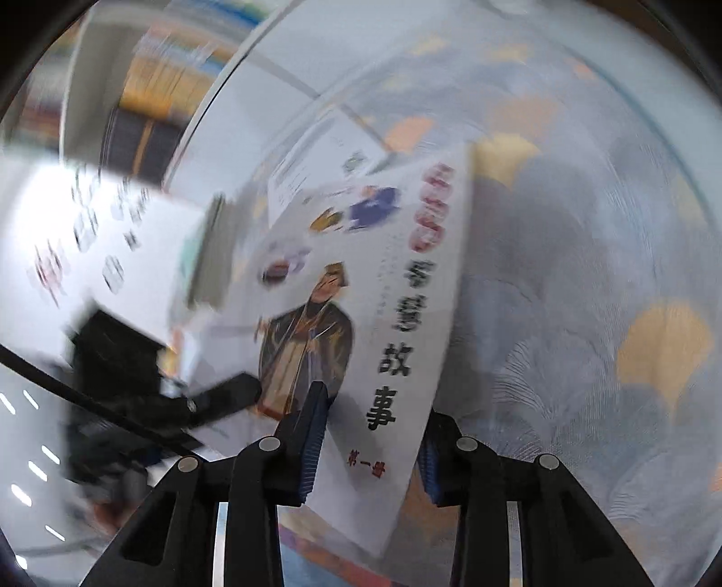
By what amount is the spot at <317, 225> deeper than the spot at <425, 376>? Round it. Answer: 0.07 meters.
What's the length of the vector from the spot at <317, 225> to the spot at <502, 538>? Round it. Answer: 0.19 meters.
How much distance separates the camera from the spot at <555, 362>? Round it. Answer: 0.10 meters.
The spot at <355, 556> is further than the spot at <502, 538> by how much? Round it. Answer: 0.10 meters.
